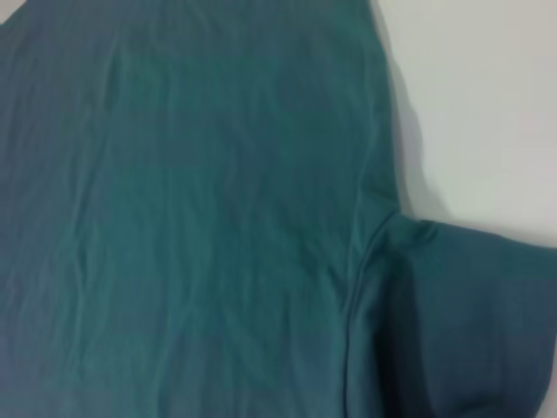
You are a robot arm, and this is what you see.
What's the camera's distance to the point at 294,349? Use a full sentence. Measured from the camera, the point at 294,349 is 0.261 m away.
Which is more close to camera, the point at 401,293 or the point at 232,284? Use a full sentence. Looking at the point at 401,293 and the point at 232,284, what sits nearer the lens is the point at 401,293.
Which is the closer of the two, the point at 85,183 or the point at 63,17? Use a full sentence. The nearer to the camera, of the point at 85,183 and the point at 63,17, is the point at 85,183.
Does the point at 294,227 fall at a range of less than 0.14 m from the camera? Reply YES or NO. NO.
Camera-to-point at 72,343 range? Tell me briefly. The depth at the point at 72,343 is 0.361 m.
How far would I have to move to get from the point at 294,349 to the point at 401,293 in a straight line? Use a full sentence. The point at 401,293 lies at a distance from the point at 294,349 of about 0.061 m.
